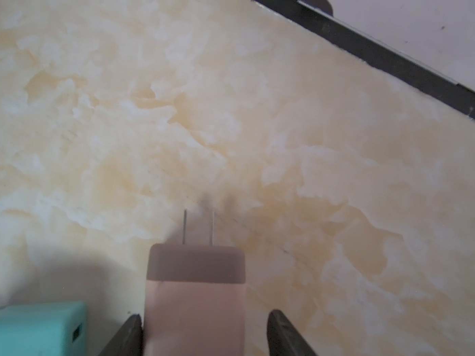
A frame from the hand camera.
Which lateral side of the fingertips, as seen in the photo, is the teal plug seen at x=7, y=352 on?
Answer: left
State whether the pink two-prong plug seen at x=194, y=310 lies to the right or left of the teal plug seen at x=7, y=352 as seen in the image.
Answer: right
